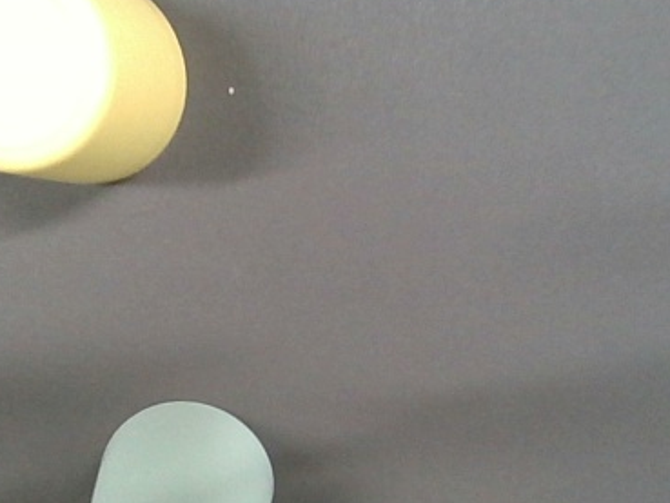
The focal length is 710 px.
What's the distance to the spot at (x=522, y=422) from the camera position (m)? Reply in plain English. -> The camera sees the spot at (x=522, y=422) at a depth of 0.308m.
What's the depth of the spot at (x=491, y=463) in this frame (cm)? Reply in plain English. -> Relative to the camera, the spot at (x=491, y=463) sits at a depth of 31.0cm.
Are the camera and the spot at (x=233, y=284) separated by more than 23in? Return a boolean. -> false
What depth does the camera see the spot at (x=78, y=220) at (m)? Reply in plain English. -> The estimated depth of the spot at (x=78, y=220) from the camera is 0.269m.
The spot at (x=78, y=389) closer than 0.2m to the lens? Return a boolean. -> false
